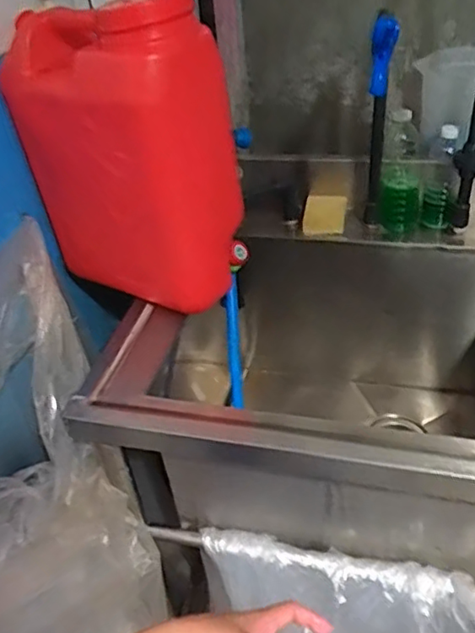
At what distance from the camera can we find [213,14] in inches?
45.32

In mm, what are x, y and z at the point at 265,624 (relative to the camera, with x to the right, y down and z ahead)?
(24, 261, 509)

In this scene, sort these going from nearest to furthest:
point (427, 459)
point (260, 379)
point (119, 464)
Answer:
point (427, 459), point (119, 464), point (260, 379)

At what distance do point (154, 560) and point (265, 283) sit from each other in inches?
24.03

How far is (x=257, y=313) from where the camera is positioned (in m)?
1.346

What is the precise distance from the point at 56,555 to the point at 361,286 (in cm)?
78.3

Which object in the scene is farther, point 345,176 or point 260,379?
point 260,379

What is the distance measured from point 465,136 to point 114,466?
77.9cm

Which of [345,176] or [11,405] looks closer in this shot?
[11,405]

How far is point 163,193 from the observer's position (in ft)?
2.728

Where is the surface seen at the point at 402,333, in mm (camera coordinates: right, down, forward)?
(353, 36, 1297)

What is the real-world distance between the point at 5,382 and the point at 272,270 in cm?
57.7

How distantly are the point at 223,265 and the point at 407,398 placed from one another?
541 mm

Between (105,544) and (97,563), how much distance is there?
0.027m

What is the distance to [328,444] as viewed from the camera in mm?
754

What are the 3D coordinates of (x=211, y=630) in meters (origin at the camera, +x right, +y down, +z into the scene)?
(-0.020, 0.241, 0.460)

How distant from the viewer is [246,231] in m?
1.198

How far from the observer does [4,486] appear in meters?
0.957

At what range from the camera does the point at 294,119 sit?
1.244 meters

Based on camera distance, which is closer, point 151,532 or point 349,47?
point 151,532

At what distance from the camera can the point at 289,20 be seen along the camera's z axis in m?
1.157

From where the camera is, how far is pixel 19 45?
813mm

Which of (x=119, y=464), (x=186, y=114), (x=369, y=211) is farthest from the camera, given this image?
(x=369, y=211)
